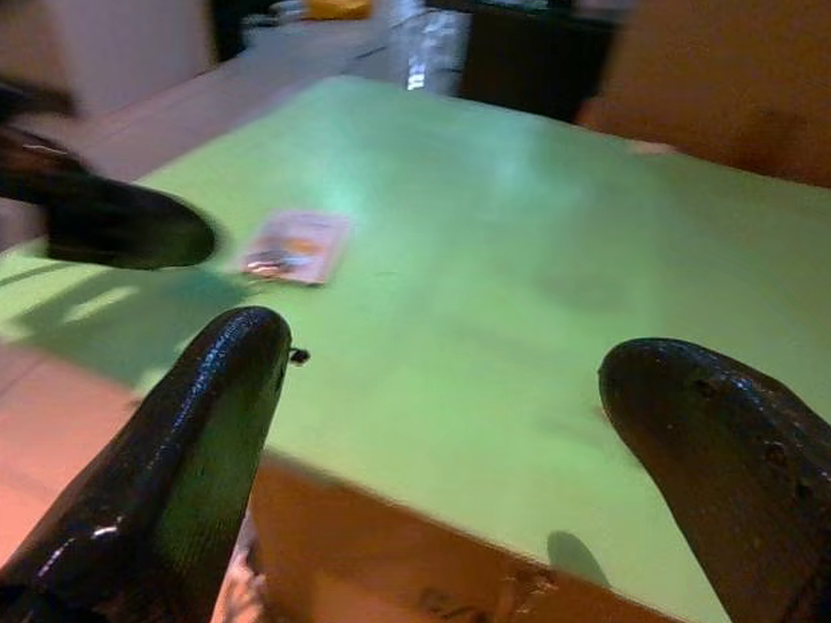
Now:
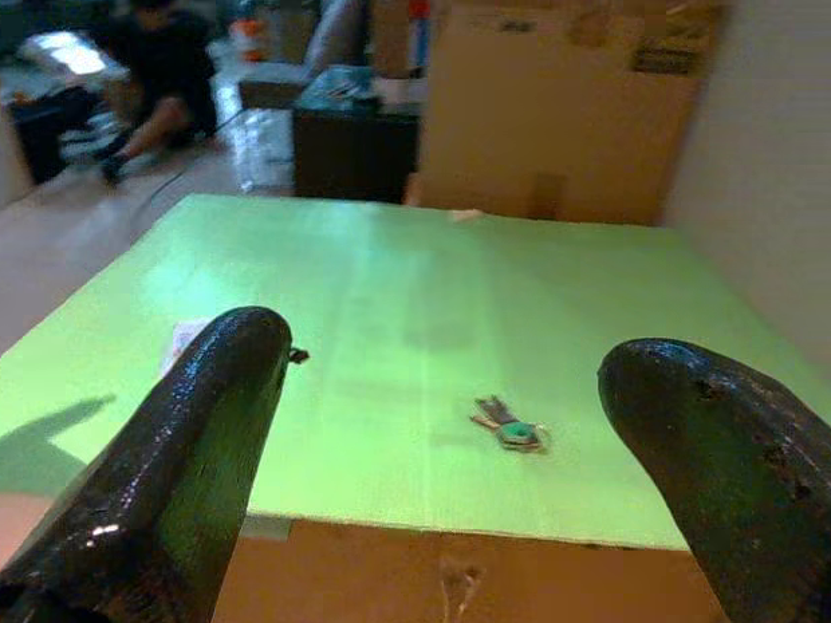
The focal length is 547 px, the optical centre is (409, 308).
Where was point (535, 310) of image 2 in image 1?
[717, 284]
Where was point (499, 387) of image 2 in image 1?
hidden
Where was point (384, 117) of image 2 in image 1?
[577, 22]
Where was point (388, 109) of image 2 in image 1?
[583, 13]
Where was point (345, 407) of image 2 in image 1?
[435, 352]
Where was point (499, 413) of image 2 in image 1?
hidden
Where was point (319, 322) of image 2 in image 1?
[435, 241]
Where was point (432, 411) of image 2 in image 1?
[545, 385]
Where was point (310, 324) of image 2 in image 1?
[423, 241]
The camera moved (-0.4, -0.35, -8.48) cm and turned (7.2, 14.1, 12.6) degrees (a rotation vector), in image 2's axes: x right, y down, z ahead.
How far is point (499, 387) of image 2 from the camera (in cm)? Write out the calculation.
Match in image 1: hidden, so can't triangulate
Depth ≈ 39.1 cm
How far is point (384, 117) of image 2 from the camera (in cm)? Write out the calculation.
Match in image 1: (577, 22)
Lens distortion: small
Without the rotation = (577, 22) rotated by (-7.2, -14.1, -12.6) degrees = (380, 98)
Parallax in y = 98 - 117 = -19 px
Pixels from centre = 98 - 308 = -210 px
Depth = (focal length × move down - pixels from centre × move ahead) / parallax = (547 × (-0.35) - (-210) × (-8.48)) / (-19) = (-191.45 - 1780.8) / (-19) = -1972.25 / (-19) = 103.8 cm
